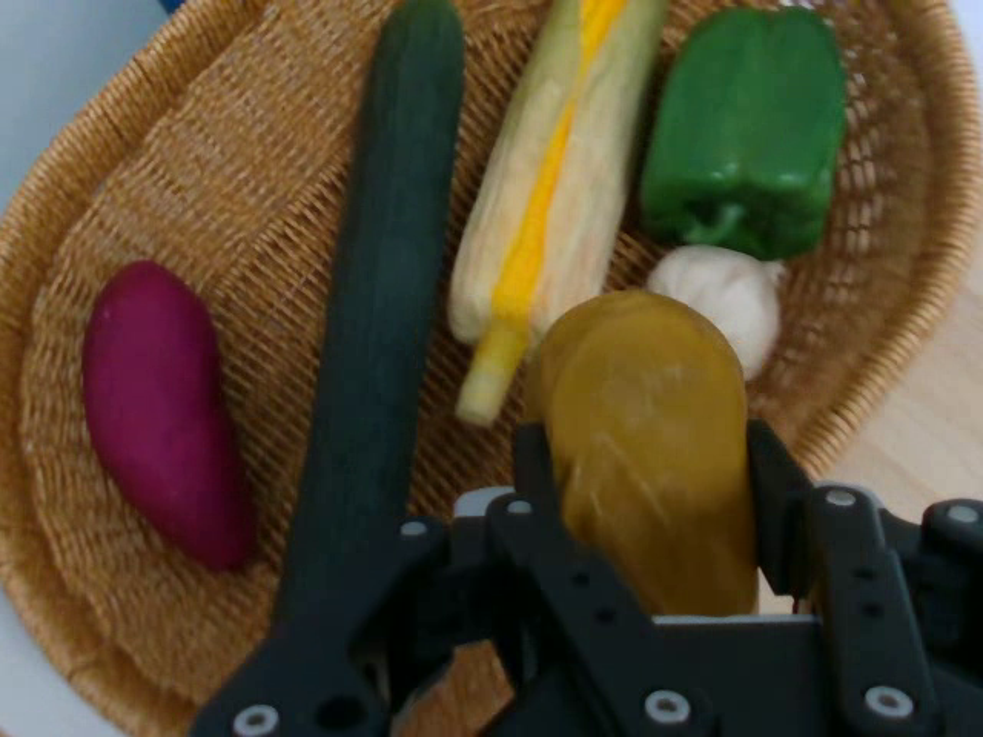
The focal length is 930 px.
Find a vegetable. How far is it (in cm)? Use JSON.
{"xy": [541, 231], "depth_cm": 31.8}
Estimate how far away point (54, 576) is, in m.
0.30
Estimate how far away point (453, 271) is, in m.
0.33
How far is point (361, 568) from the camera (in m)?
0.13
